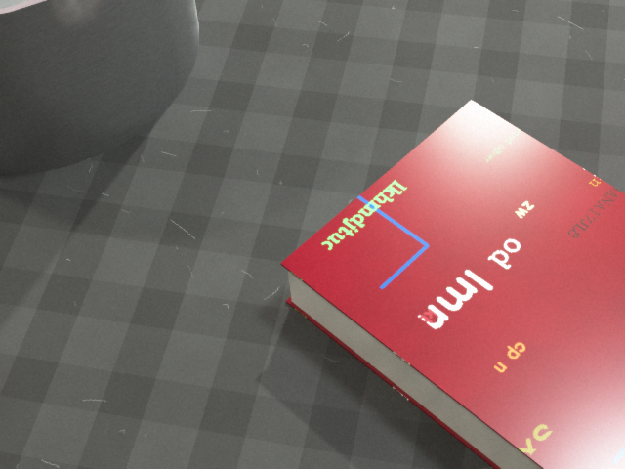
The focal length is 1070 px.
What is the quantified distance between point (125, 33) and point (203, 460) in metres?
0.184

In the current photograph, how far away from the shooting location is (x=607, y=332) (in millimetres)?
390

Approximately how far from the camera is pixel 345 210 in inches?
16.96

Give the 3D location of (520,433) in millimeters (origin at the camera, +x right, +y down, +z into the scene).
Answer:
(72, 69, 368)

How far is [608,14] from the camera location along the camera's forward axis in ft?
1.744

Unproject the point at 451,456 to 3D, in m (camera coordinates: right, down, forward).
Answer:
(0.052, 0.082, 0.394)

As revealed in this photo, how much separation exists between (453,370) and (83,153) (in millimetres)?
207

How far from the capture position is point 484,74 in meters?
0.511

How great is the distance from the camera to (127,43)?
1.507 ft

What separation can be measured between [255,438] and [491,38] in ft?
0.786

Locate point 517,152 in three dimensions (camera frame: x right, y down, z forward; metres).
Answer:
(0.085, -0.034, 0.444)

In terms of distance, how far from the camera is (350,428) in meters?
0.403

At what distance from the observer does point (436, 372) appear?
38.4cm

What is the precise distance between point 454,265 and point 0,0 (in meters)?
0.295

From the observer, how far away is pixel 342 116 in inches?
19.68

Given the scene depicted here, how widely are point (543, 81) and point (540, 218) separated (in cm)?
10.8

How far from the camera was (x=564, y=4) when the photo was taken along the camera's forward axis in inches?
21.17
